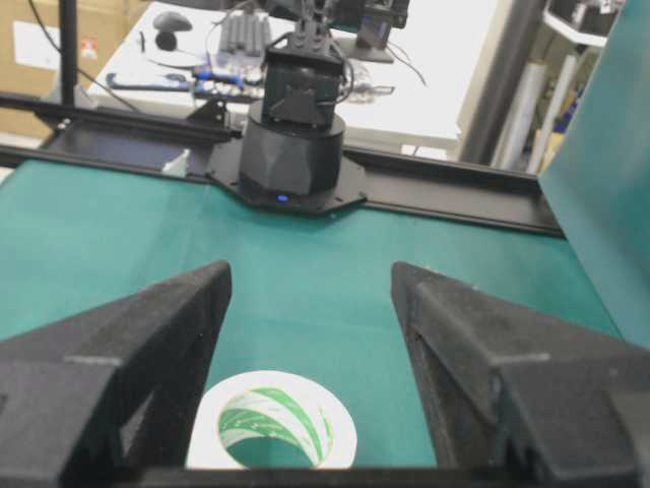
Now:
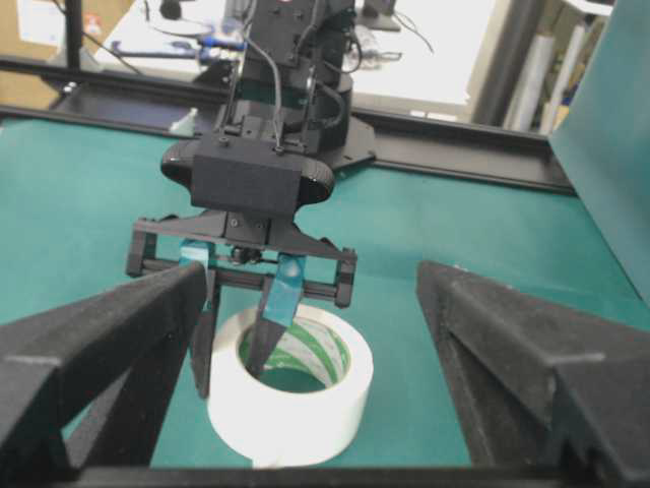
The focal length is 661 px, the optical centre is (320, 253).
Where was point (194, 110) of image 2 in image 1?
[187, 151]
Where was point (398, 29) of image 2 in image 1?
[391, 61]
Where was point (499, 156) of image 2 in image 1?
[488, 196]
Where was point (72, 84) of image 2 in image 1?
[66, 121]
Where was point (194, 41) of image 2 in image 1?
[189, 73]
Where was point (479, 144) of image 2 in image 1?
[469, 184]
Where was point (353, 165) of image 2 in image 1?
[345, 206]
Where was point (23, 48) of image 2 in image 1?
[18, 73]
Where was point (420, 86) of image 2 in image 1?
[412, 121]
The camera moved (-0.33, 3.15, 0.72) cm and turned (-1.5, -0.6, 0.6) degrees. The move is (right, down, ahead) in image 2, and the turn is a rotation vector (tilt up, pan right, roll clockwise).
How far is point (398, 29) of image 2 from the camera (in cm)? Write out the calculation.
Same point in image 1: (391, 61)
Lens distortion: small
Corrected for the turn = (391, 61) rotated by (1.5, 0.6, -0.6) degrees = (396, 41)
Parallax in y = 41 - 29 = 12 px
Pixels from centre = 41 - 253 = -212 px
Depth = (focal length * move down - pixels from centre * move ahead) / parallax = (661 * 3.15 - (-212) * 0.72) / 12 = (2082.15 - (-152.64)) / 12 = 2234.79 / 12 = 186.2 cm
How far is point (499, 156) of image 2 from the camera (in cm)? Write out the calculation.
Same point in image 1: (488, 196)
Lens distortion: small
Corrected for the turn = (488, 196) rotated by (1.5, 0.6, -0.6) degrees = (495, 177)
Parallax in y = 177 - 156 = 21 px
Pixels from centre = 177 - 253 = -76 px
Depth = (focal length * move down - pixels from centre * move ahead) / parallax = (661 * 3.15 - (-76) * 0.72) / 21 = (2082.15 - (-54.72)) / 21 = 2136.87 / 21 = 101.8 cm
